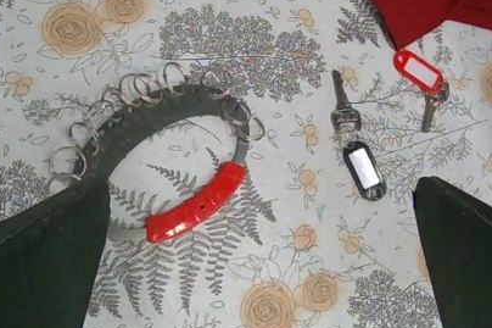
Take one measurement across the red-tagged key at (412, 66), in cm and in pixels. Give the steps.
Real size ≈ 5.0 cm
Opposite edges: (396, 53), (441, 88)
Size in pixels = √((441 − 396)² + (88 − 53)²) = 57 px
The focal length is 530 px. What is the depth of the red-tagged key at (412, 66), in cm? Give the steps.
Depth = focal length × real size / size in pixels = 530 × 5.0 / 57 = 46.5 cm
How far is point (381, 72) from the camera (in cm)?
43.7
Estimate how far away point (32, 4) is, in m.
0.36
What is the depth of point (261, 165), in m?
0.38
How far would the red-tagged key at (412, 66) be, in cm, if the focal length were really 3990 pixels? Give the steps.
Depth = focal length × real size / size in pixels = 3990 × 5.0 / 57 = 350.0 cm
